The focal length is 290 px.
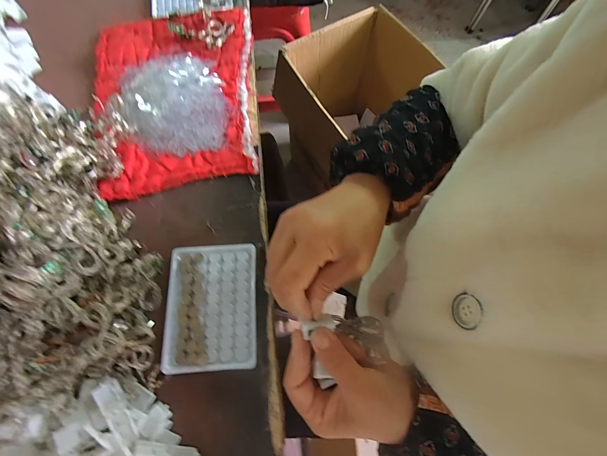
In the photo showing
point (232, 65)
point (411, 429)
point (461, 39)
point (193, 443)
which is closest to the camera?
point (411, 429)

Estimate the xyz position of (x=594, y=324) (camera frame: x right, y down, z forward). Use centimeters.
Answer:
(14.2, 4.7, 14.2)

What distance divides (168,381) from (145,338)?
52 mm

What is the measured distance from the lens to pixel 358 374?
22.4 cm

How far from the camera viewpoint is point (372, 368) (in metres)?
0.239

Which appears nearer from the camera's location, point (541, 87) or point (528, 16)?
point (541, 87)

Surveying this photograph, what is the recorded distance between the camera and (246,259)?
33.8 centimetres

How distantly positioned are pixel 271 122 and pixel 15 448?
121.3 centimetres

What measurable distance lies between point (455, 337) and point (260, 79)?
145.0cm

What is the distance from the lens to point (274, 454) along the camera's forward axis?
280 mm

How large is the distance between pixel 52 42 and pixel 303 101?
57.7 centimetres

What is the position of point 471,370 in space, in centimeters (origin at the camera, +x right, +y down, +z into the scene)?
(11.6, 9.8, 20.1)

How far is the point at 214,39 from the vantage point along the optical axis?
17.87 inches

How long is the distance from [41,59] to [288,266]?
540mm

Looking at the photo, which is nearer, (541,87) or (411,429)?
(541,87)

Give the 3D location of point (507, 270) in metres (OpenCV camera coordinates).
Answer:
(0.123, 0.025, 0.175)

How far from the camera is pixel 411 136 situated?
0.886ft

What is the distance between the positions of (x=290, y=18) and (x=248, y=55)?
63.2 centimetres

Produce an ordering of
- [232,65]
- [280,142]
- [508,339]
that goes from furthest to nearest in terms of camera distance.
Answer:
[280,142] > [232,65] > [508,339]

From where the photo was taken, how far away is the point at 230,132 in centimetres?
39.8

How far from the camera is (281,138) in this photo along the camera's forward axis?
4.040 ft

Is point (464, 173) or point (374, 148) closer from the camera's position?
point (464, 173)

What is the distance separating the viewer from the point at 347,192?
0.806 ft
